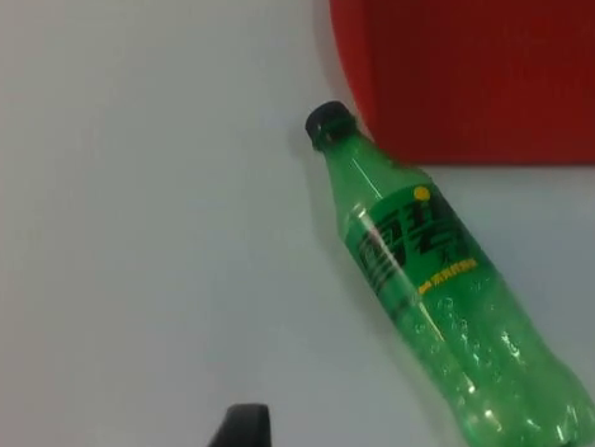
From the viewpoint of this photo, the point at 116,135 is 50cm away.
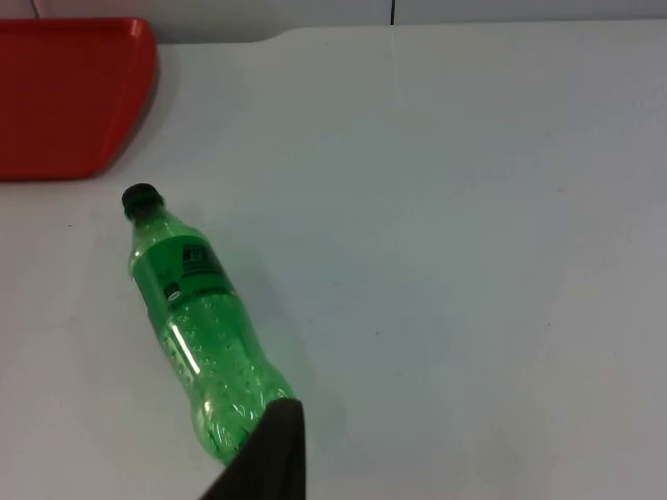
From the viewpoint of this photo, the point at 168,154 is 59cm away.
